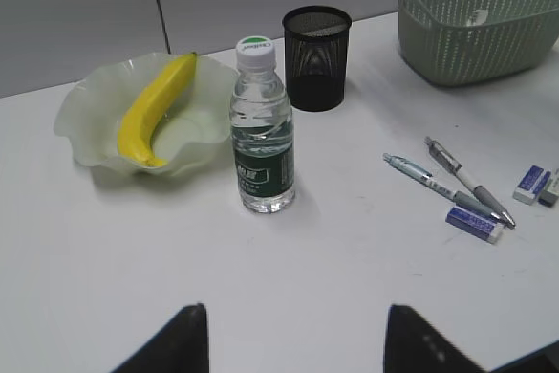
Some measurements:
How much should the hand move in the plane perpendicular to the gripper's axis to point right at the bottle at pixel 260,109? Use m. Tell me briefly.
Approximately 0.025 m to the left and 0.015 m up.
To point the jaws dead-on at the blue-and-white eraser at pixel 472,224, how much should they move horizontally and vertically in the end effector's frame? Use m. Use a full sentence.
It's 0.175 m to the right and 0.097 m down in the gripper's frame.
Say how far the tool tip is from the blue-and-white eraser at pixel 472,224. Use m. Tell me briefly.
0.378 m.
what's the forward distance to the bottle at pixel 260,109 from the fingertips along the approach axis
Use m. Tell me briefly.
About 0.302 m along the axis.
